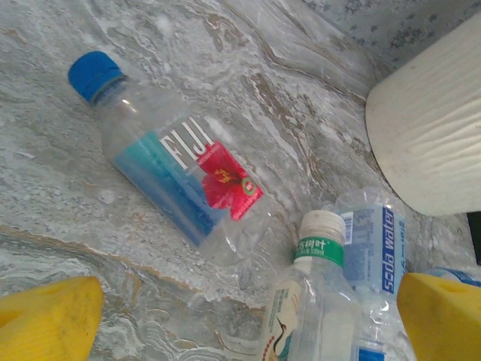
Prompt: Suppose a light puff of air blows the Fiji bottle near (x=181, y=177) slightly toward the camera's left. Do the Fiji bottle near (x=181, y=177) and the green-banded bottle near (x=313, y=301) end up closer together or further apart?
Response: further apart

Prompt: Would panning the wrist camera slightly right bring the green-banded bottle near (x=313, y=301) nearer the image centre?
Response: yes

